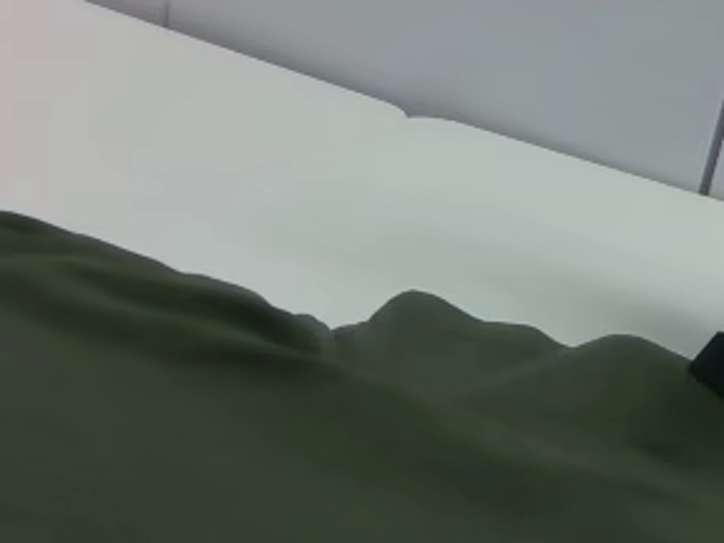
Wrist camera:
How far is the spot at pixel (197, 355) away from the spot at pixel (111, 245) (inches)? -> Straight-line distance, the spot at pixel (197, 355) to the spot at pixel (111, 245): 4.0 in.
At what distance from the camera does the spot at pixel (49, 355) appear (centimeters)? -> The range from the camera to the spot at pixel (49, 355) is 53.1 cm.
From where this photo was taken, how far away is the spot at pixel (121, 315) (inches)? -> The camera sees the spot at pixel (121, 315) at a depth of 22.1 in.
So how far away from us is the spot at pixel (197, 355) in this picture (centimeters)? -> In this image, the depth of the spot at pixel (197, 355) is roughly 54.3 cm.
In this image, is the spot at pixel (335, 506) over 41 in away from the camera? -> No.
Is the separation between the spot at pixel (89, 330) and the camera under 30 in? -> Yes.
